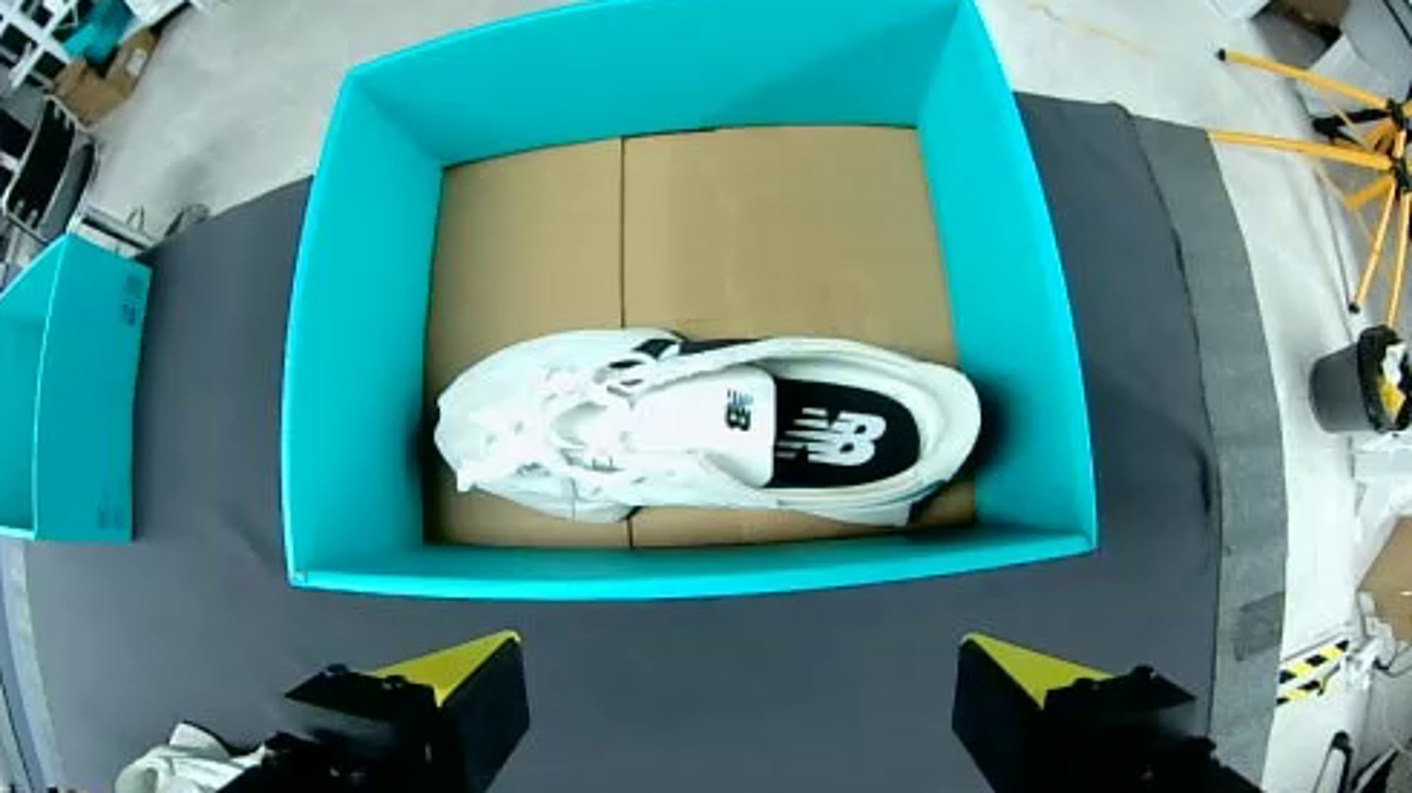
20 cm of clearance, enough for the sneaker at (573, 423)?
=> yep
Seen from the camera, which is farther off, the shoebox at (798, 156) or the black insole at (844, 435)?
=> shoebox
What distance is the box at (786, 50) from the camera at in cm?
=> 30.6
Say how far the black insole at (844, 435) is from the sneaker at (573, 423). (in cm)
=> 13.7
